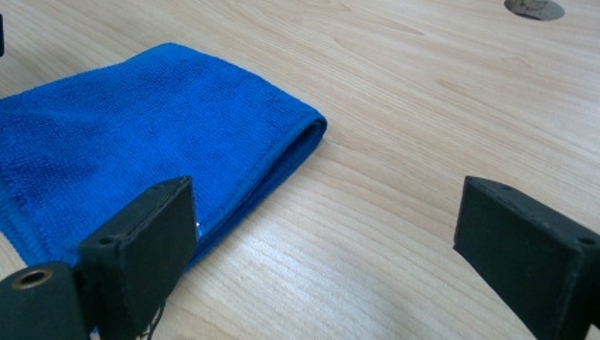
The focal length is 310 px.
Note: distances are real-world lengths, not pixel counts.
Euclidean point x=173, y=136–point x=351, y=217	0.11 meters
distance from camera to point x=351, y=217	0.16 meters
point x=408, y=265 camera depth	0.14 meters
